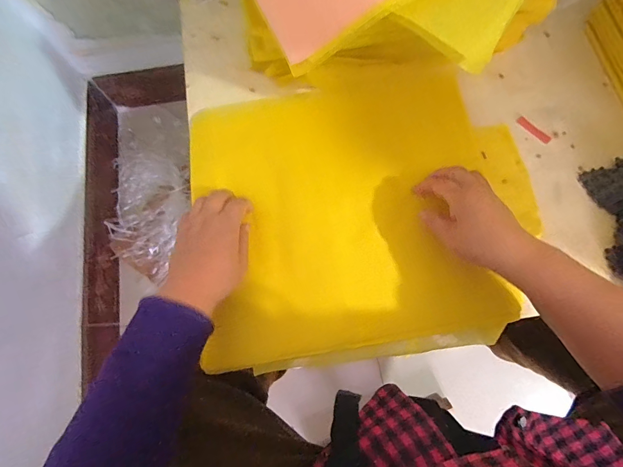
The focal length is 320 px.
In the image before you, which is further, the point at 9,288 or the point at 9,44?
the point at 9,44

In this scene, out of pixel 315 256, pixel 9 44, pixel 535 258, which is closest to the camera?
pixel 535 258

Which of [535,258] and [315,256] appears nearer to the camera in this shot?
[535,258]

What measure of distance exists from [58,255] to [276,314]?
1.780 feet

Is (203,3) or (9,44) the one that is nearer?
(203,3)

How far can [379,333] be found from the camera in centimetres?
35.6

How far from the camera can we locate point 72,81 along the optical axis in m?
0.777

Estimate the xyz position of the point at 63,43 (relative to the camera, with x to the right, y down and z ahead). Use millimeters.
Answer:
(-576, -440, 750)

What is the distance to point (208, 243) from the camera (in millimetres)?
320

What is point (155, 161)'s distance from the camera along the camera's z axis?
88.0 centimetres

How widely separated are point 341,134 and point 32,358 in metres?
0.623

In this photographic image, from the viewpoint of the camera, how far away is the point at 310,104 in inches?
16.81

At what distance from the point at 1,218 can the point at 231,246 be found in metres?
0.504

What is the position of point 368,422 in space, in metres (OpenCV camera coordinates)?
(0.058, 0.193, 0.329)

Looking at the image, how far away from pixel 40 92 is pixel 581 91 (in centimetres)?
96.4

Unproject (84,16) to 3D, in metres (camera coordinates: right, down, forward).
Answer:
(-0.488, -0.466, 0.693)

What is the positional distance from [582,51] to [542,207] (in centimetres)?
24.9

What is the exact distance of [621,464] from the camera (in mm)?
341

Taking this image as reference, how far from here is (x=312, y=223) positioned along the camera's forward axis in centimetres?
38.7

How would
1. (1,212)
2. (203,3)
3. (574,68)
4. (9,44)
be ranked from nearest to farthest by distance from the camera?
(574,68), (203,3), (1,212), (9,44)

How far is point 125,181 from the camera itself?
85.3 cm

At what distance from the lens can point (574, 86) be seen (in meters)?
0.435

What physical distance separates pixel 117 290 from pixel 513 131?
865 mm
